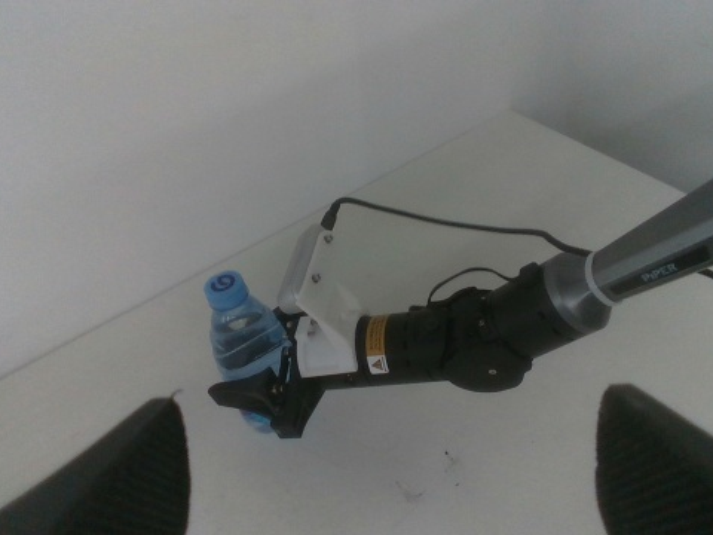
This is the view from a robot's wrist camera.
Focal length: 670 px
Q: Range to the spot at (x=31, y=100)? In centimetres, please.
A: 56.5cm.
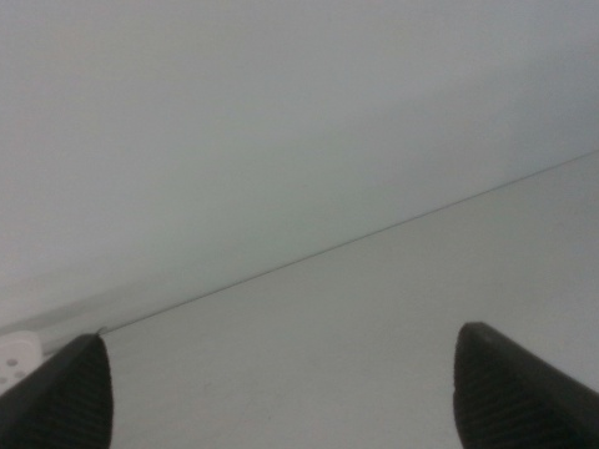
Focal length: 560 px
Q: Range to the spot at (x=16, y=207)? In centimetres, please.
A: 49.2cm.
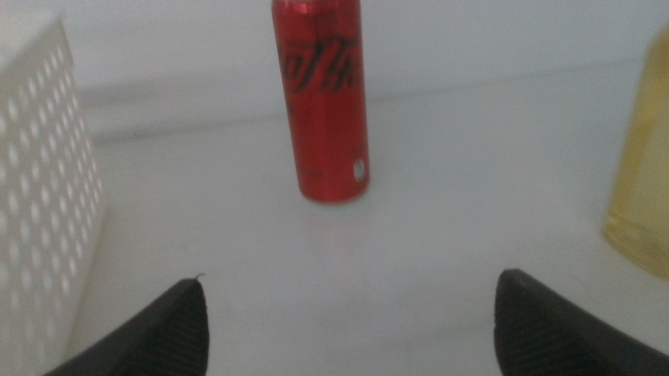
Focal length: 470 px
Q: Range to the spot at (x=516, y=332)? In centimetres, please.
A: 10.5cm.
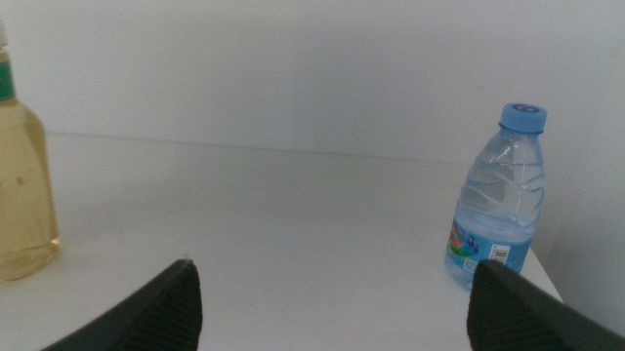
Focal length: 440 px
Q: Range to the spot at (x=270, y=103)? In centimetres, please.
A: 61.6cm.
